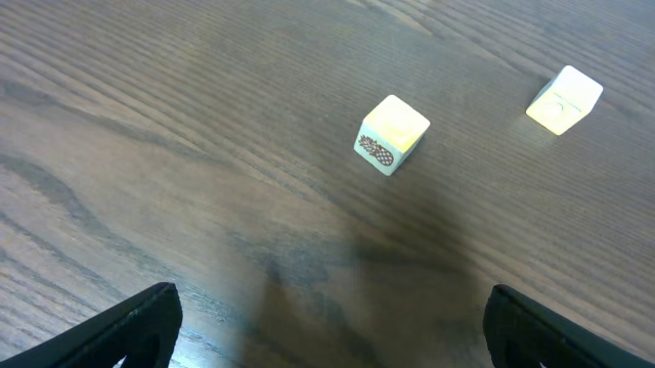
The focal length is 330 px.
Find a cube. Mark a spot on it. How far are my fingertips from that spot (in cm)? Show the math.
Where the fingertips would meet: pixel (326, 302), depth ~ 9.5 cm
Cube: pixel (394, 126), depth ~ 18.4 cm
Forward = object depth - fingertip depth = 18.4 - 9.5 = 8.9 cm
Right of the fingertips ~ 3.7 cm
Down from the fingertips ~ -6.6 cm
Straight-line distance = sqrt(forward**2 + right**2 + down**2) = sqrt(8.9**2 + 3.7**2 + (-6.6)**2) = 11.7 cm
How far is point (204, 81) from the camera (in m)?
0.22
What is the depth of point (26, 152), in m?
0.18
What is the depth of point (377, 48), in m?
0.25
